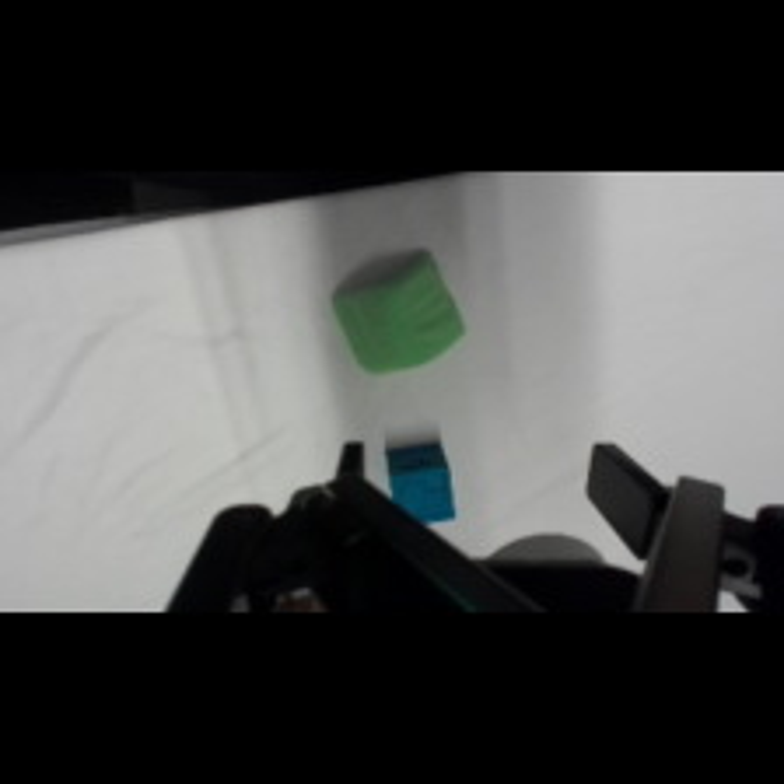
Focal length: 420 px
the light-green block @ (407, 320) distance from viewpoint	0.352 m
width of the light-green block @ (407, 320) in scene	0.096 m
